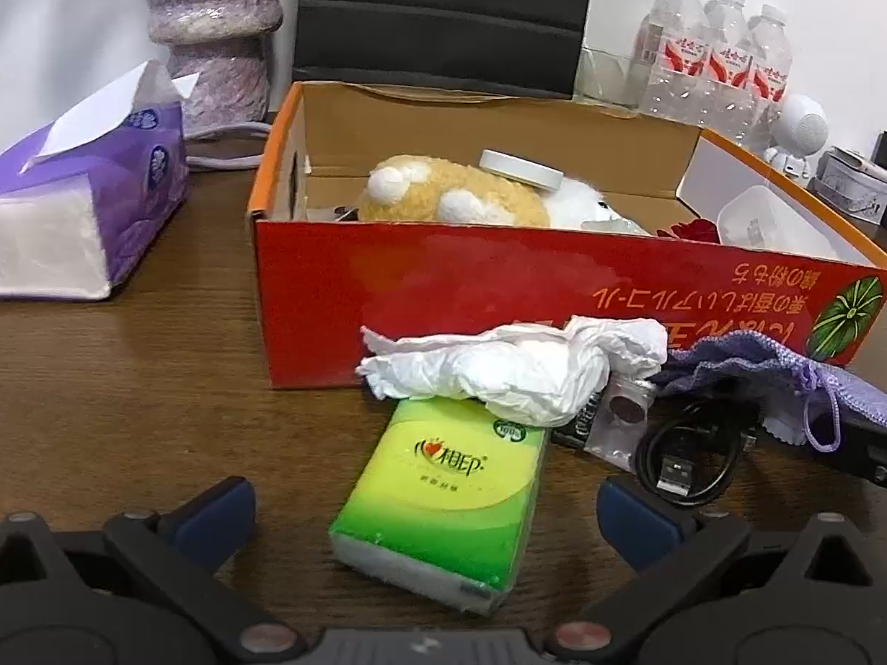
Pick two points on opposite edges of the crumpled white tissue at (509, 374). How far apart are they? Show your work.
True span: about 10.2 cm
Edge pixels: (366, 381), (660, 367)
Apparent span = sqrt((660 - 366)^2 + (381 - 367)^2) = 294 px
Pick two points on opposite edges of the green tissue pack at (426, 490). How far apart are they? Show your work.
True span: about 4.9 cm
Edge pixels: (365, 467), (529, 530)
Apparent span = sqrt((529 - 365)^2 + (530 - 467)^2) = 176 px
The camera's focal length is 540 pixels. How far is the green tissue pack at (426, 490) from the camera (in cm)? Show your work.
Distance = focal length * true span / apparent span = 540 * 4.9 / 176 = 15.0 cm
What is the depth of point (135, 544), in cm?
7.8
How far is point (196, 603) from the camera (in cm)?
6.5
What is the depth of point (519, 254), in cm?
17.1
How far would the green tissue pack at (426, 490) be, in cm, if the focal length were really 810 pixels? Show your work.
Distance = focal length * true span / apparent span = 810 * 4.9 / 176 = 22.6 cm
